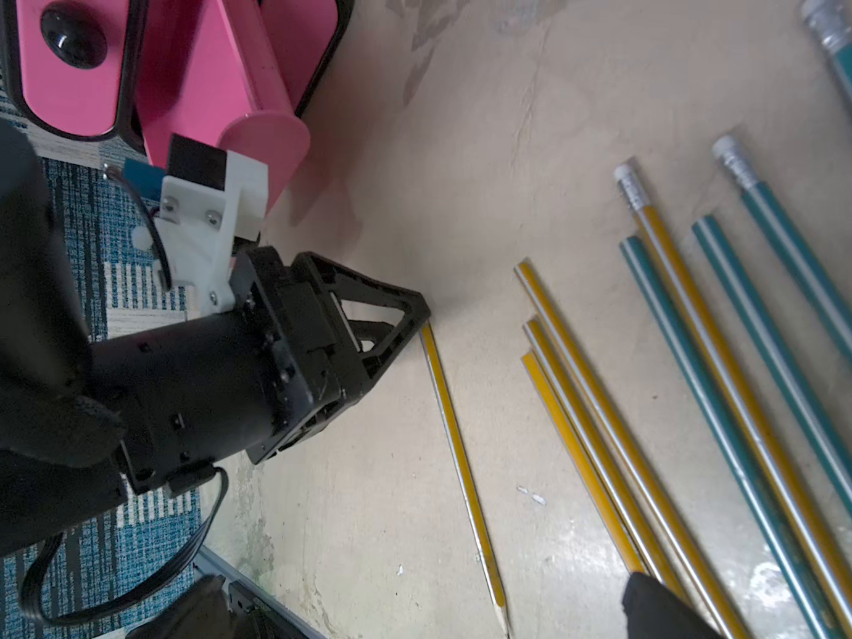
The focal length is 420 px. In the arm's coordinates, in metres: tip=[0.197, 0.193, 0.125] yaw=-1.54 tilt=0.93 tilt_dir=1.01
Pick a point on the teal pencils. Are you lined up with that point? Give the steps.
Teal pencils: at (801, 384)
Where the gripper would land if lowered vertically: (627, 504)
Gap right in the image ≈ 0.052 m
Gap up in the image ≈ 0.046 m
Image right, in the arm's axes = (cos(yaw), sin(yaw)) = (cos(-1.54), sin(-1.54)) = (0.031, -1.000)
Image up, in the arm's axes = (-sin(yaw), cos(yaw)) = (1.000, 0.031)
Move = gap right * image right + gap up * image up = 0.052 * (0.031, -1.000) + 0.046 * (1.000, 0.031) = (0.048, -0.051) m
Target = tip + move = (0.197, 0.193) + (0.048, -0.051) = (0.245, 0.142) m
Length of the move = sqrt(0.048^2 + (-0.051)^2) = 0.070 m
Lined up (within 0.02 m)? 0.070 >= 0.02, so no
